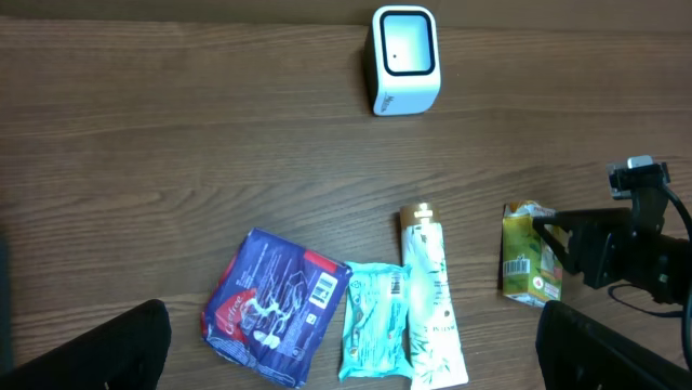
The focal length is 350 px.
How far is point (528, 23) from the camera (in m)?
0.601
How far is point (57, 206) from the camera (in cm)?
39.4
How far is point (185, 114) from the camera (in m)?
0.455
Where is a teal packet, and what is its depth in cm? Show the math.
Pixel: (378, 286)
Endpoints: (345, 321), (406, 321)
Size in the image = 406 − 345 = 61 px
Physical size ≈ 6.9 cm
Distance from the camera = focal length × physical size / size in the image = 350 × 6.9 / 61 = 39.6 cm
